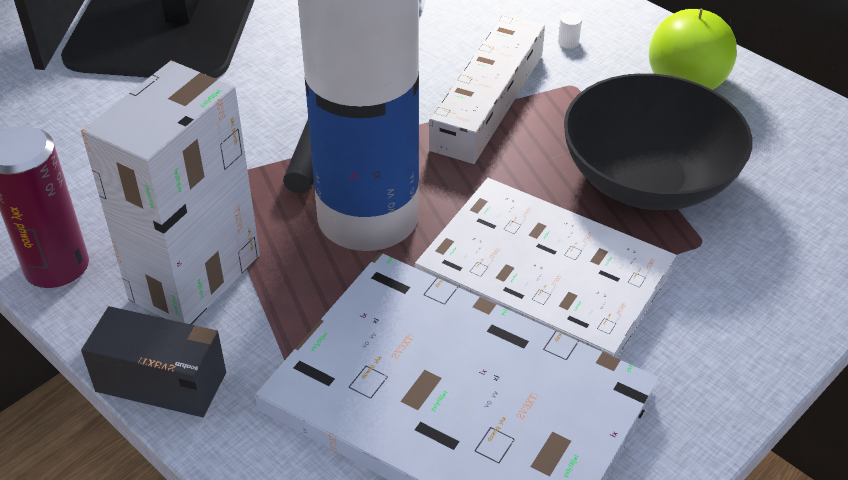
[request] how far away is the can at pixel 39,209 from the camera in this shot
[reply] 0.841 m
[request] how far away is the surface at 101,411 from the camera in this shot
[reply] 0.848 m
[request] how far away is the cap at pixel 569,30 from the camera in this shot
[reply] 1.123 m
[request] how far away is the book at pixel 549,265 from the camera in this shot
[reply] 0.902 m
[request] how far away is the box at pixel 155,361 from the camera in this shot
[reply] 0.789 m
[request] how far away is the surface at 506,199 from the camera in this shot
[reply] 0.955 m
